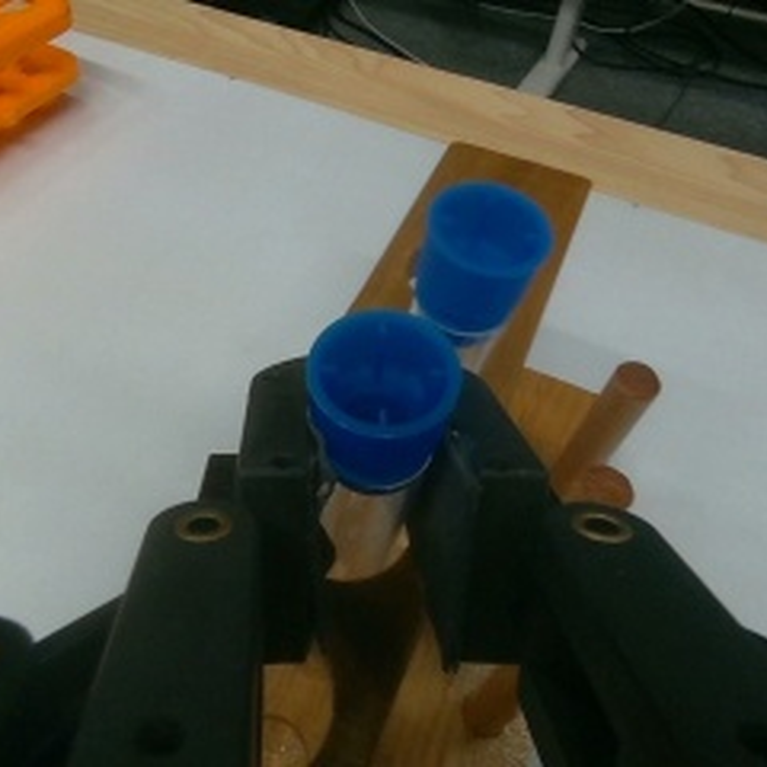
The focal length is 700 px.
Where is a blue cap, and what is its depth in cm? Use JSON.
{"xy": [394, 359], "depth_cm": 8.1}
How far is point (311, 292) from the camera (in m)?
0.26
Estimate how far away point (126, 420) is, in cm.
22.3
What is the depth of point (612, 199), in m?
0.29
